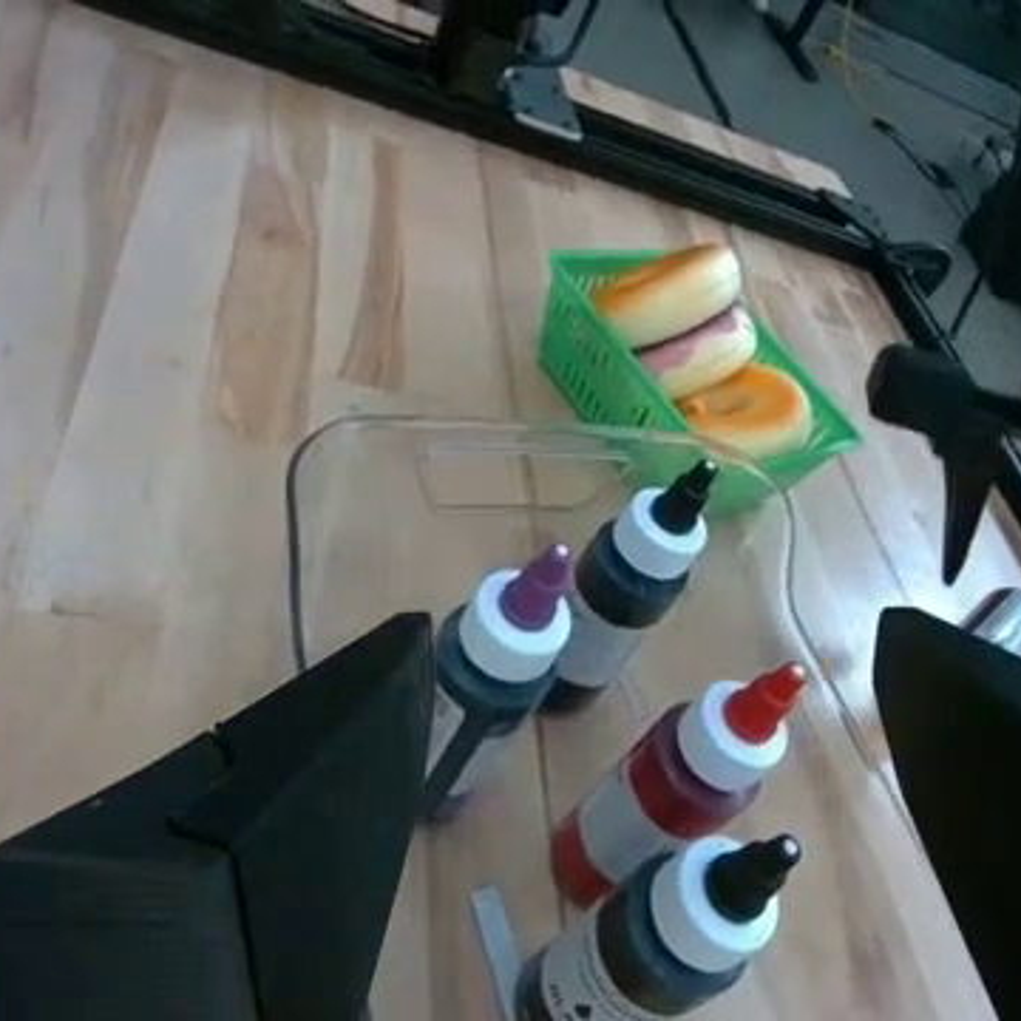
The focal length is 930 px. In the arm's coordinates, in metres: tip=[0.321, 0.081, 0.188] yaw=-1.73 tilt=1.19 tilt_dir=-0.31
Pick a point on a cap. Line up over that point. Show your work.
Cap: pixel (713, 940)
Where the gripper would land: below the picture
Gap right in the picture: about 0.061 m
Gap up in the picture: about 0.016 m
Picture right, in the arm's axes = (cos(yaw), sin(yaw)) = (cos(-1.73), sin(-1.73)) = (-0.159, -0.987)
Picture up, in the arm's axes = (-sin(yaw), cos(yaw)) = (0.987, -0.159)
Move = gap right * picture right + gap up * picture up = 0.061 * (-0.159, -0.987) + 0.016 * (0.987, -0.159) = (0.006, -0.063) m
Target = tip + move = (0.321, 0.081) + (0.006, -0.063) = (0.327, 0.018) m
Length of the move = sqrt(0.006^2 + (-0.063)^2) = 0.063 m
Lined up already (within 0.02 m)? 0.063 >= 0.02, so no
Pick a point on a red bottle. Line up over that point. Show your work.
Red bottle: pixel (682, 784)
Where the gripper would land: below the picture
Gap right in the picture: about 0.064 m
Gap up in the picture: about 0.063 m
Picture right, in the arm's axes = (cos(yaw), sin(yaw)) = (cos(-1.73), sin(-1.73)) = (-0.159, -0.987)
Picture up, in the arm's axes = (-sin(yaw), cos(yaw)) = (0.987, -0.159)
Move = gap right * picture right + gap up * picture up = 0.064 * (-0.159, -0.987) + 0.063 * (0.987, -0.159) = (0.052, -0.073) m
Target = tip + move = (0.321, 0.081) + (0.052, -0.073) = (0.373, 0.008) m
Length of the move = sqrt(0.052^2 + (-0.073)^2) = 0.090 m
Lined up already (within 0.02 m)? 0.090 >= 0.02, so no
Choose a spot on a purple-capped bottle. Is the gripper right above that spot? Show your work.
Purple-capped bottle: pixel (503, 633)
Where the gripper would land: below the picture
Gap right in the picture: about 0.004 m
Gap up in the picture: about 0.083 m
Picture right, in the arm's axes = (cos(yaw), sin(yaw)) = (cos(-1.73), sin(-1.73)) = (-0.159, -0.987)
Picture up, in the arm's axes = (-sin(yaw), cos(yaw)) = (0.987, -0.159)
Move = gap right * picture right + gap up * picture up = 0.004 * (-0.159, -0.987) + 0.083 * (0.987, -0.159) = (0.081, -0.017) m
Target = tip + move = (0.321, 0.081) + (0.081, -0.017) = (0.402, 0.064) m
Length of the move = sqrt(0.081^2 + (-0.017)^2) = 0.083 m
Lined up (within 0.02 m)? 0.083 >= 0.02, so no
